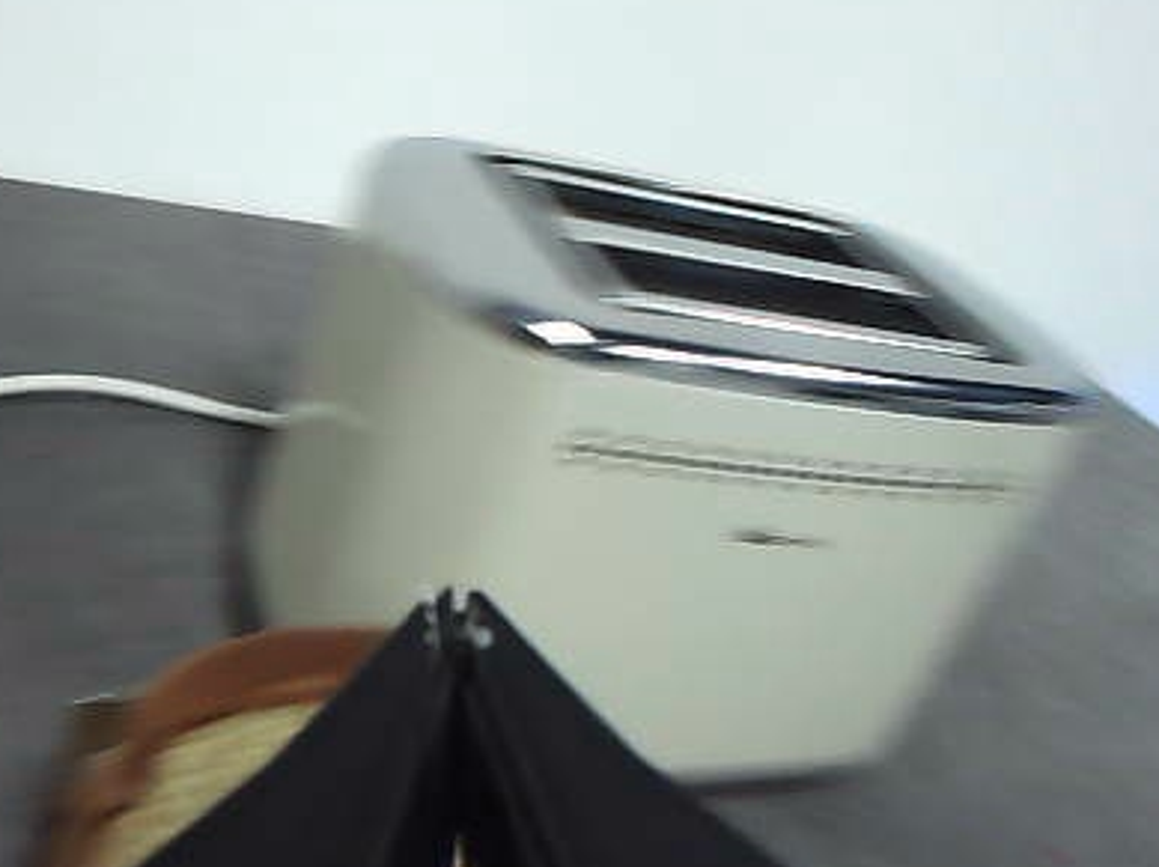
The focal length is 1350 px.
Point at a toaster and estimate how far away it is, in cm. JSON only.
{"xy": [734, 439], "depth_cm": 38.3}
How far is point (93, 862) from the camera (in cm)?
31.7
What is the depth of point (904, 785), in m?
0.53
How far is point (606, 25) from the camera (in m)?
0.87
